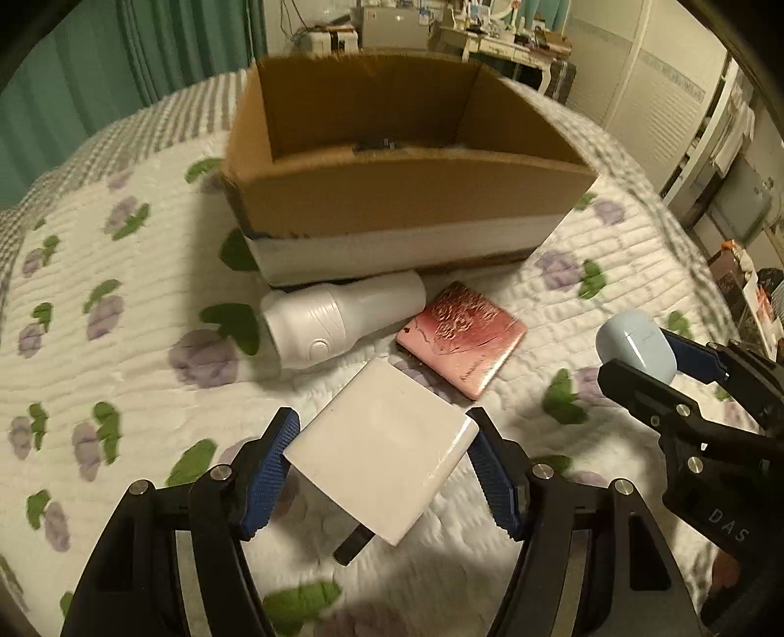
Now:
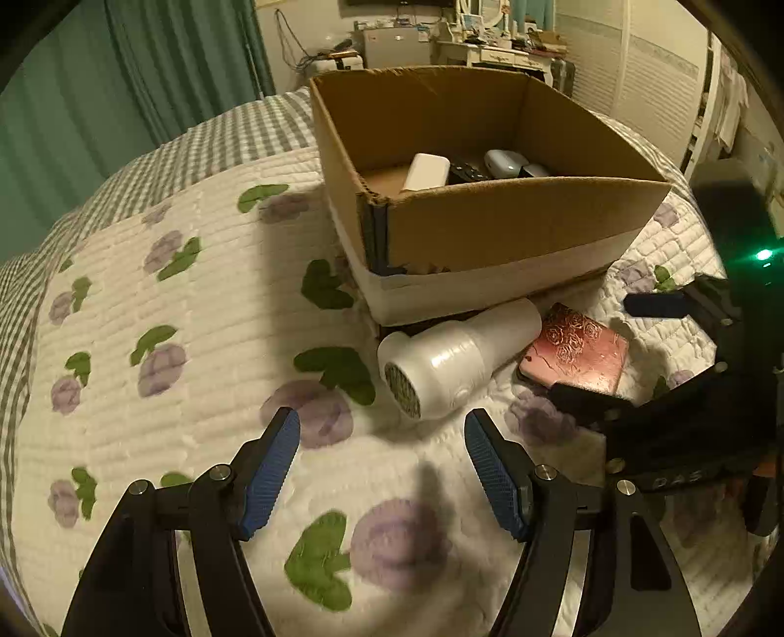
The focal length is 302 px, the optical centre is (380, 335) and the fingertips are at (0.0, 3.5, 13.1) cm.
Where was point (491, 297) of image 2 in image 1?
[368, 266]
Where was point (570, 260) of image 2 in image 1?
[461, 239]
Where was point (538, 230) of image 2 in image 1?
[408, 205]
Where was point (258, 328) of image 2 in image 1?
[179, 285]
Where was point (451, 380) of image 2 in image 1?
[307, 335]
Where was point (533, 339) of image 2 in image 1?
[416, 312]
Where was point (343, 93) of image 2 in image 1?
[278, 77]
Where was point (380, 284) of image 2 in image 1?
[257, 248]
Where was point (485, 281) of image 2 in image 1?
[355, 250]
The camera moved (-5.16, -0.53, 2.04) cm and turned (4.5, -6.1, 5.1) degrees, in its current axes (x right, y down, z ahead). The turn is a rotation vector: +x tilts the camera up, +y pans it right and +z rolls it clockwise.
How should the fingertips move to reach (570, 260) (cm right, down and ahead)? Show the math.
Match in image 1: (461, 239)
Lens distortion: too large to triangulate
Estimated depth ≈ 15.1 cm
Right of the camera ≈ 11.4 cm
Down from the camera ≈ -4.5 cm
Offset = (right, down, depth) - fingertips = (11.4, -4.5, 15.1) - (0.0, 3.5, 13.1) = (11.4, -8.0, 2.0) cm
Would the fingertips close on that exact spot? no
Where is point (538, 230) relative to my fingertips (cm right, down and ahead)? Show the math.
Match in image 1: (408, 205)
Lens distortion: too large to triangulate
Estimated depth ≈ 11.7 cm
Right of the camera ≈ 7.2 cm
Down from the camera ≈ -4.7 cm
Offset = (right, down, depth) - fingertips = (7.2, -4.7, 11.7) - (0.0, 3.5, 13.1) = (7.2, -8.2, -1.4) cm
Would the fingertips close on that exact spot? no
